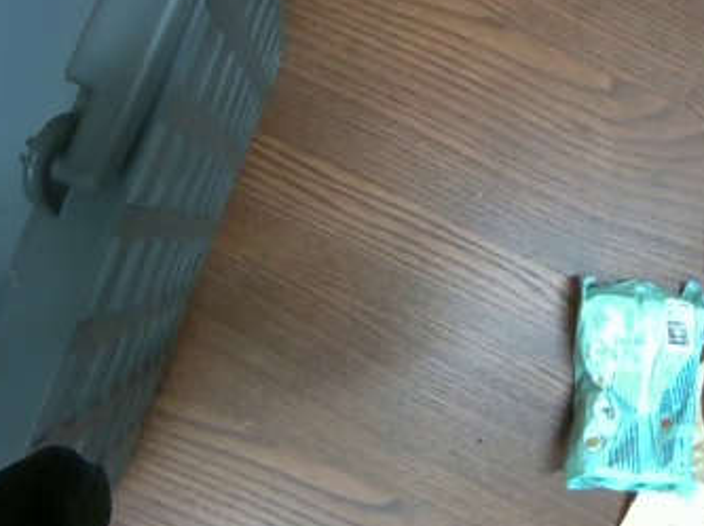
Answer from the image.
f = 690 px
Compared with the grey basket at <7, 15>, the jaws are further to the right in the image.
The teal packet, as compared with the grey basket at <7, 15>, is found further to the right in the image.
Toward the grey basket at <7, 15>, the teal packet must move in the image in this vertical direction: up.
